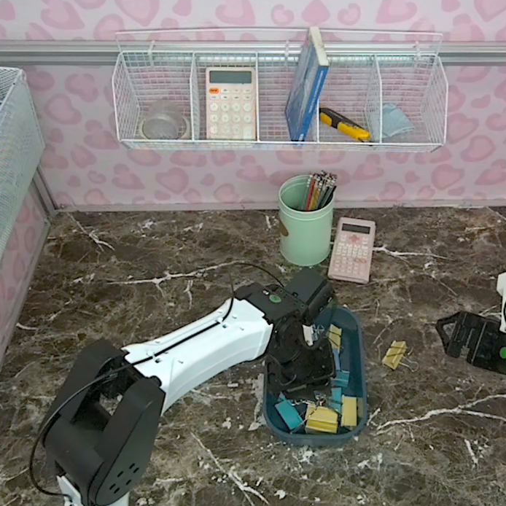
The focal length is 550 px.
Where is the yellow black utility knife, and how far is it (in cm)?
(332, 117), 99.7 cm
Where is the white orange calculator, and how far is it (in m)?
(230, 91), 0.955 m
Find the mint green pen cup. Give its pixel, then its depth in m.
(307, 240), 1.110 m
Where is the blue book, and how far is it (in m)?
(308, 86), 0.888 m
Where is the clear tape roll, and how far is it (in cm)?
(154, 127), 99.0 cm
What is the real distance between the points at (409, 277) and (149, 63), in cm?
63.8
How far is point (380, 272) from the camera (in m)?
1.117
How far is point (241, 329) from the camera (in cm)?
60.3
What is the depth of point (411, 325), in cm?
103.5
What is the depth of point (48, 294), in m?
1.091
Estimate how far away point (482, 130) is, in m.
1.125
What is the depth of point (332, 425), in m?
0.888
